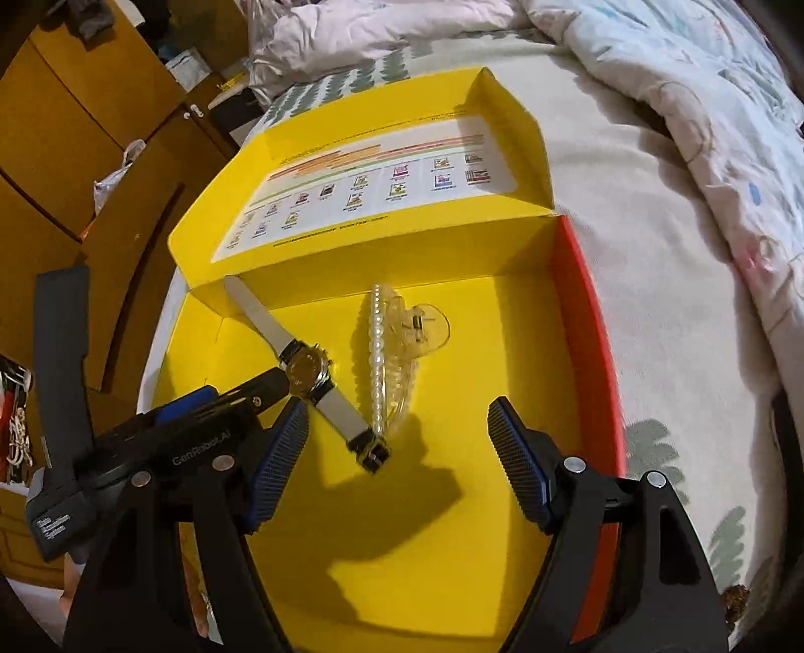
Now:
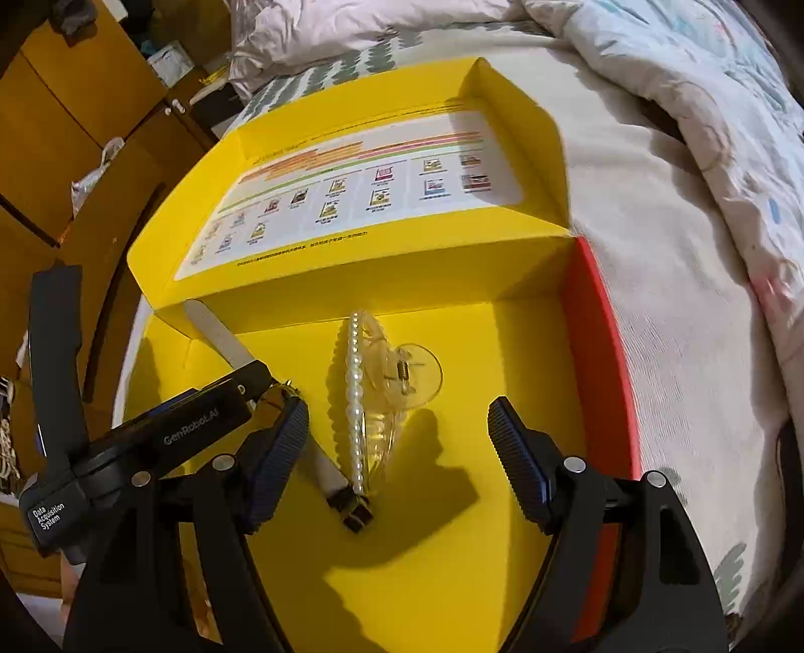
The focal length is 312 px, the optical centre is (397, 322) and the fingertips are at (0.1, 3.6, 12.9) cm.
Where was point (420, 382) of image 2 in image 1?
[432, 333]
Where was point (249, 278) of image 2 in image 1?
[284, 256]
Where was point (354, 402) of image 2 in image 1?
[376, 352]
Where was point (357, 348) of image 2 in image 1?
[379, 310]
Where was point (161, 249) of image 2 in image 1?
[198, 237]
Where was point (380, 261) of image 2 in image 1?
[399, 239]
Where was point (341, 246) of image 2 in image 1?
[366, 227]
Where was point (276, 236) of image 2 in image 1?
[308, 222]
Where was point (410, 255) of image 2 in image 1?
[424, 233]
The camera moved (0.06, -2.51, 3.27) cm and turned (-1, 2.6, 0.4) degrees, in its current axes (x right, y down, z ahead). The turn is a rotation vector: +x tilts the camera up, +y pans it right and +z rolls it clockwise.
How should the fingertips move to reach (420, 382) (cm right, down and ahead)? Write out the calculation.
Match in image 1: (432, 333)
Lens distortion: small
With the camera's turn undone = (432, 333) rotated by (1, -2.6, -0.4) degrees = (418, 327)
Disparity in y = 327 − 382 = -55 px
Pixels from centre = 327 − 322 = 5 px
Depth = (focal length × move down − pixels from centre × move ahead) / disparity = (312 × (-2.51) − 5 × 3.27) / (-55) = (-783.12 − 16.35) / (-55) = -799.47 / (-55) = 14.5 cm
Right of the camera = (x − centre x) × depth / focal length = (420 − 397) × 14.5 / 312 = 1.1 cm
Down from the camera = (y − centre y) × depth / focal length = (382 − 322) × 14.5 / 312 = 2.8 cm
From the fingertips = (right, down, depth) − fingertips = (1.1, 2.8, 14.5) − (0.1, 3.6, 12.9) = (1.0, -0.8, 1.6) cm
Between the fingers? no
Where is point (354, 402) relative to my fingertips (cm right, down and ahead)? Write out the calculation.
Match in image 1: (376, 352)
Lens distortion: small
With the camera's turn undone = (376, 352) rotated by (1, -2.6, -0.4) degrees = (362, 347)
Disparity in y = 347 − 402 = -55 px
Pixels from centre = 347 − 322 = 25 px
Depth = (focal length × move down − pixels from centre × move ahead) / disparity = (312 × (-2.51) − 25 × 3.27) / (-55) = (-783.12 − 81.75) / (-55) = -864.87 / (-55) = 15.7 cm
Right of the camera = (x − centre x) × depth / focal length = (354 − 397) × 15.7 / 312 = -2.2 cm
Down from the camera = (y − centre y) × depth / focal length = (402 − 322) × 15.7 / 312 = 4.0 cm
From the fingertips = (right, down, depth) − fingertips = (-2.2, 4.0, 15.7) − (0.1, 3.6, 12.9) = (-2.3, 0.4, 2.8) cm
Between the fingers? no
